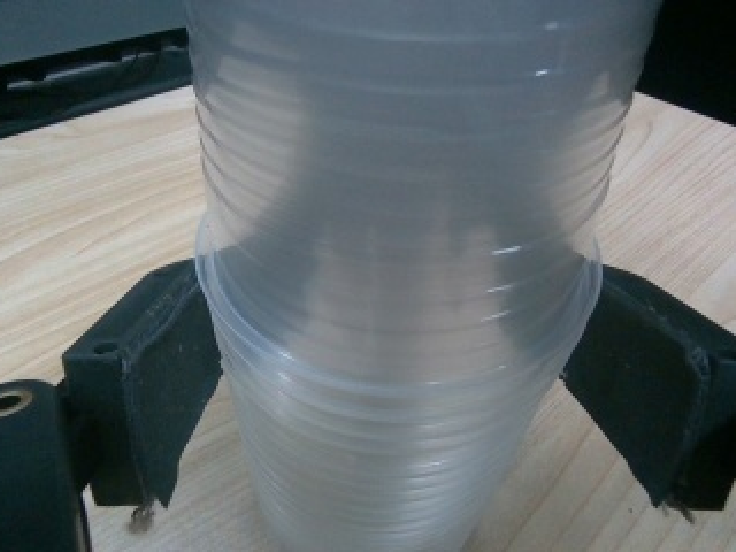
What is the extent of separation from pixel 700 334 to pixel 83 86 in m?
2.062

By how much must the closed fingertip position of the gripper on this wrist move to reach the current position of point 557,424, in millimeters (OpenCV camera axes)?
(63, 45, 67)

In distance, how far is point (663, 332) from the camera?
0.077 meters

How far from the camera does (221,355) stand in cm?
9.1

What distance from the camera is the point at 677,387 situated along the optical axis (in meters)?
0.074

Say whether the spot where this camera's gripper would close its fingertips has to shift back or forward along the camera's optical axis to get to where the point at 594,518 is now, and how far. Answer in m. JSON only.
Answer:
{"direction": "forward", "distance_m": 0.043}

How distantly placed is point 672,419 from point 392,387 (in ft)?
0.137

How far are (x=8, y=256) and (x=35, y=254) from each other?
13 millimetres

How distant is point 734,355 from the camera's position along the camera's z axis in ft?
0.233

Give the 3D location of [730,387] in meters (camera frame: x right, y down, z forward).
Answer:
(0.049, 0.015, 0.069)

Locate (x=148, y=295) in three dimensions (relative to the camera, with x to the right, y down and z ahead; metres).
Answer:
(-0.037, 0.003, 0.082)

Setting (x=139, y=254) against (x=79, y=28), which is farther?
(x=79, y=28)

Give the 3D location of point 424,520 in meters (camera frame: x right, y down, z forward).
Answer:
(0.011, 0.050, 0.103)

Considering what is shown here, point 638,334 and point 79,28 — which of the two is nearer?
point 638,334

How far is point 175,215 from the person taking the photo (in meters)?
0.259

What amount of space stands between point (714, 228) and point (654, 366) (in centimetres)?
23.9

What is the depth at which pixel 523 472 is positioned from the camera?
166mm

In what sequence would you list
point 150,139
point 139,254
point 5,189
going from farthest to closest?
point 150,139
point 5,189
point 139,254

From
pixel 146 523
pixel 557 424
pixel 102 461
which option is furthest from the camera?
pixel 557 424

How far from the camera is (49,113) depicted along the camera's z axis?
5.092 ft

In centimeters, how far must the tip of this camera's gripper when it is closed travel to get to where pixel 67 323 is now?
15.8

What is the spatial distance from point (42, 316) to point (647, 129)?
378mm

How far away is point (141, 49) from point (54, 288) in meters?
1.928

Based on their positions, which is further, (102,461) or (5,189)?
(5,189)

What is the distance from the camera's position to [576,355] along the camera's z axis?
0.098 m

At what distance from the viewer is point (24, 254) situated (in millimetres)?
231

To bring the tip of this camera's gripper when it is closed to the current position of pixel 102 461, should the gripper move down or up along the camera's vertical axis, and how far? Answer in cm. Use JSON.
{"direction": "down", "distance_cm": 1.8}
